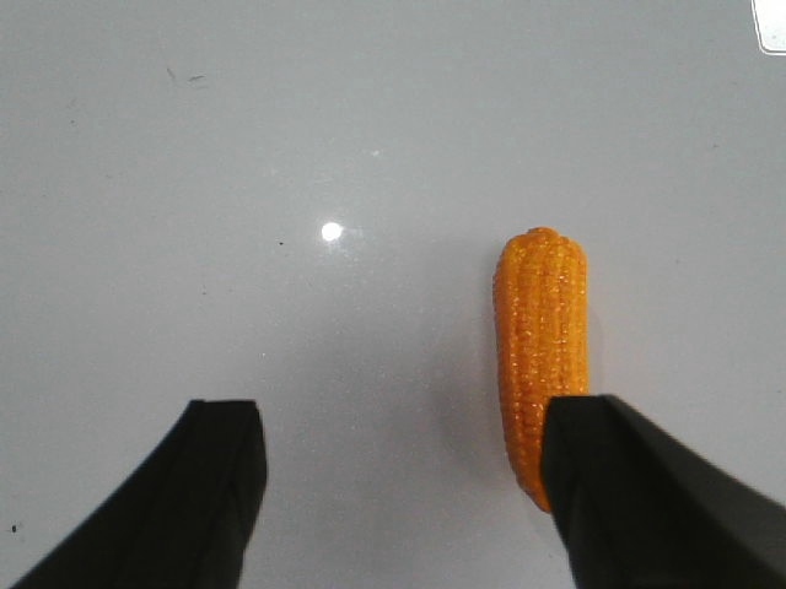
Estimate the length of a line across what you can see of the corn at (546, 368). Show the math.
True size: about 4.0 cm
Opposite edges: (499, 370), (587, 368)
Size in pixels = sqrt((587 - 499)^2 + (370 - 368)^2) = 88 px
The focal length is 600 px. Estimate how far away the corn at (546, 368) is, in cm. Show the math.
Distance = focal length * true size / size in pixels = 600 * 4.0 / 88 = 27.3 cm
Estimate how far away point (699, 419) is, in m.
0.301
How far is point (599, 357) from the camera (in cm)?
32.0
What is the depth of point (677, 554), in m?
0.076
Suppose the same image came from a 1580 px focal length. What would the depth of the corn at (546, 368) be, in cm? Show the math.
Distance = focal length * true size / size in pixels = 1580 * 4.0 / 88 = 71.8 cm
